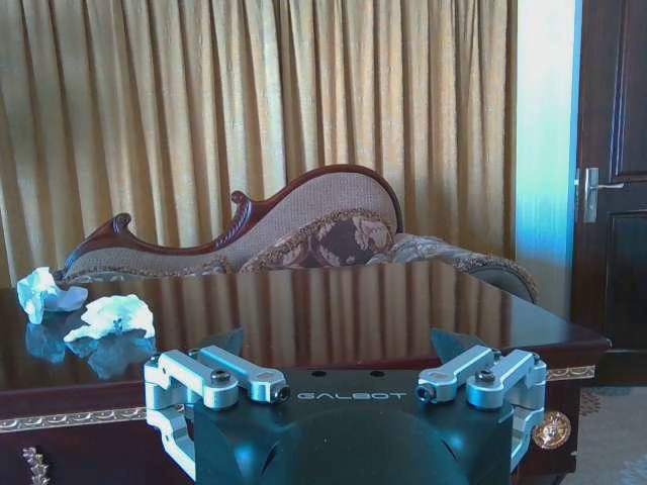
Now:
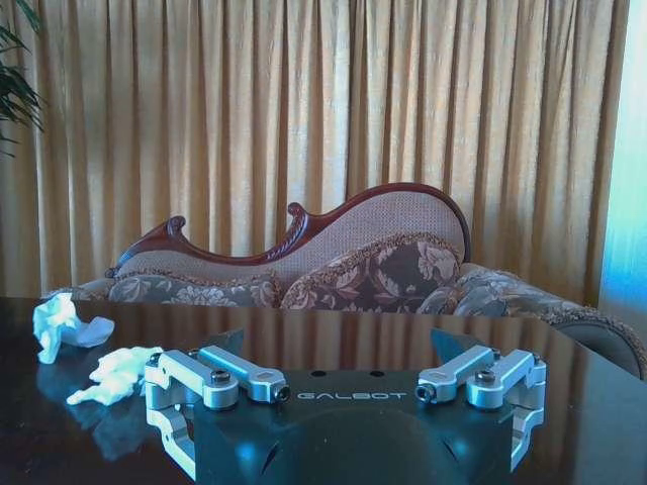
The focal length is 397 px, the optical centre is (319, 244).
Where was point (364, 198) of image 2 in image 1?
[302, 182]
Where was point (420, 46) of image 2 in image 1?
[343, 36]
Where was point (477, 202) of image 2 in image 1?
[407, 178]
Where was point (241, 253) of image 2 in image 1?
[189, 243]
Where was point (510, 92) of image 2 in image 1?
[427, 76]
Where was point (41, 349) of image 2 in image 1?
[27, 315]
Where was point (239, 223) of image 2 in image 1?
[184, 217]
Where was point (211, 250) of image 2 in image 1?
[160, 243]
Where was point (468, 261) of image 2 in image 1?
[401, 231]
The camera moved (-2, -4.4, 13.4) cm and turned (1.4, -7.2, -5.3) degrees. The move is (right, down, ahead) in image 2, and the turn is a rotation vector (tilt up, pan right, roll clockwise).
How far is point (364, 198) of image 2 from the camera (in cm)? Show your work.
Match in image 1: (302, 182)
Lens distortion: small
Without the rotation = (302, 182) rotated by (-1.4, 7.2, 5.3) degrees = (357, 193)
Shift in x = 357 - 364 = -7 px, too small to triangulate
Depth ≈ 183.4 cm
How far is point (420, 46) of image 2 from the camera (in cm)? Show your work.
Match in image 1: (343, 36)
Lens distortion: small
Without the rotation = (343, 36) rotated by (-1.4, 7.2, 5.3) degrees = (412, 50)
Shift in x = 412 - 420 = -8 px, too small to triangulate
Depth ≈ 229.0 cm
